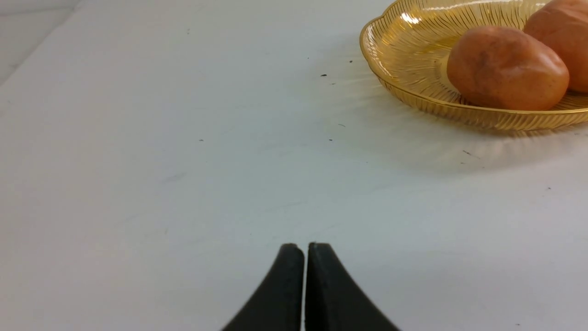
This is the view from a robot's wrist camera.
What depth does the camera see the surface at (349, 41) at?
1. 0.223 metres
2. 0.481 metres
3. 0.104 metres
2. 0.481 metres
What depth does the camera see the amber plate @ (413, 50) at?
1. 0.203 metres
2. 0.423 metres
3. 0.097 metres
2. 0.423 metres
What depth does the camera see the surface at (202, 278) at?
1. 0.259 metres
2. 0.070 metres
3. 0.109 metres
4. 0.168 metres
1. 0.259 metres
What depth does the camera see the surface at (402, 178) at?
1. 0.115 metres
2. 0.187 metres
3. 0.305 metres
3. 0.305 metres
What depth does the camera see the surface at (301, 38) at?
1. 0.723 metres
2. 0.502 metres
2. 0.502 metres
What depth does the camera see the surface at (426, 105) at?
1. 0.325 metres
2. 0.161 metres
1. 0.325 metres
